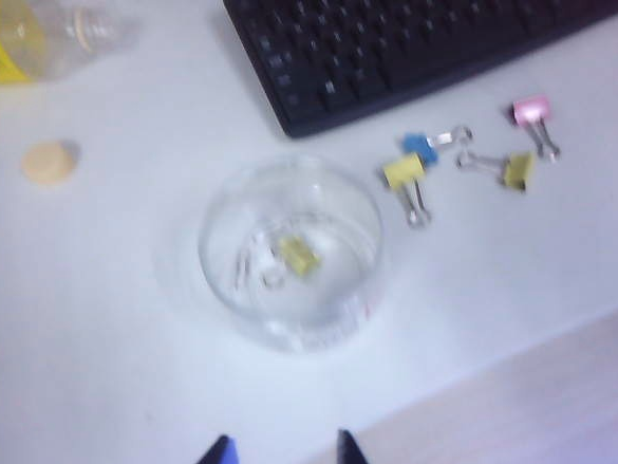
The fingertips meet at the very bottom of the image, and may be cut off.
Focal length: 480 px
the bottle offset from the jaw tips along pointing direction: 0.339 meters
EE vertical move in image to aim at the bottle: Up
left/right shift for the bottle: 0.220 meters to the left
